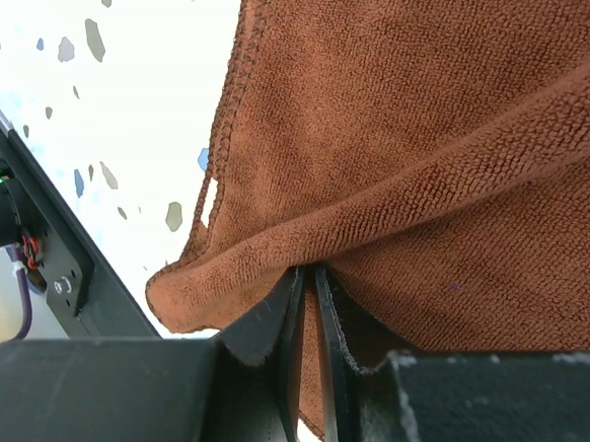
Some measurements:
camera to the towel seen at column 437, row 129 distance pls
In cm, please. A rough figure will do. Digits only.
11
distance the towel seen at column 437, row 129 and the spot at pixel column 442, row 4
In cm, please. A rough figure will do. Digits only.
3
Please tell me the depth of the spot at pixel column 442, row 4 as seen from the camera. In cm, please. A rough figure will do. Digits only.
10
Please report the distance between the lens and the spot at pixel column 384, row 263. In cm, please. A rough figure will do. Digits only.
13
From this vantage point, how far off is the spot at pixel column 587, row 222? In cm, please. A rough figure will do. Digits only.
9
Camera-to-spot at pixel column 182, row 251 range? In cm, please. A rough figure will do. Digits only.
20
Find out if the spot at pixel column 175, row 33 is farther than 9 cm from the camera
Yep.
